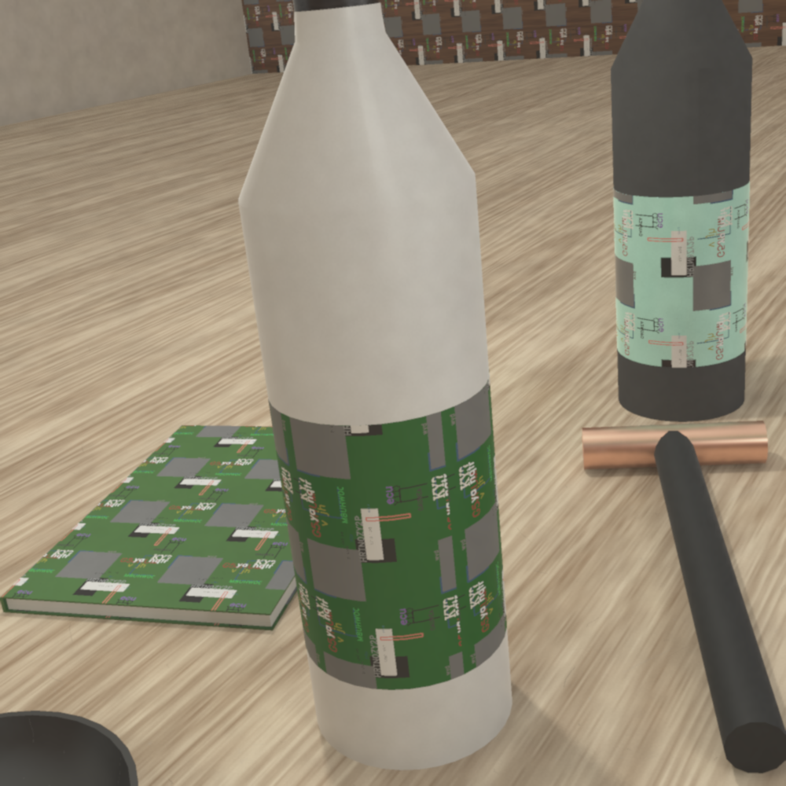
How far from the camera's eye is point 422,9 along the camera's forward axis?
3.61 metres

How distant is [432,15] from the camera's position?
11.802 feet

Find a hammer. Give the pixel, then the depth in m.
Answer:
[707, 570], 0.511 m

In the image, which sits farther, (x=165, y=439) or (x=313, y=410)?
(x=165, y=439)

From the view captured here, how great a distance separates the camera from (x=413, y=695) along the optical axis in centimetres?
42.7

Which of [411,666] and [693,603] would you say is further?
[693,603]

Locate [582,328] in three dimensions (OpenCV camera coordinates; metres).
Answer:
(0.165, -0.057, 0.937)

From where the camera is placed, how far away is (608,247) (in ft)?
3.88

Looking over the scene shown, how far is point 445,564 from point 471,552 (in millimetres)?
13

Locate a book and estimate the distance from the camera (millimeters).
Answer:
(177, 541), 624 millimeters

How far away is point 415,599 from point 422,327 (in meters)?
0.11

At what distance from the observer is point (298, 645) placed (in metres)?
0.53

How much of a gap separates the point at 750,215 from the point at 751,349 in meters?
0.46

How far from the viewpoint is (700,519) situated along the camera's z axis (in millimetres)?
557

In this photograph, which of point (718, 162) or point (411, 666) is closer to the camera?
point (411, 666)

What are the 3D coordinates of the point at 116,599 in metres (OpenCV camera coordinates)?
(-0.147, 0.110, 0.570)

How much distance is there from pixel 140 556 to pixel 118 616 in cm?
4.8

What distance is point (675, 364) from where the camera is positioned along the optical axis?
71.9 centimetres

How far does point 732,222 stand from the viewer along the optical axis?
2.260 feet
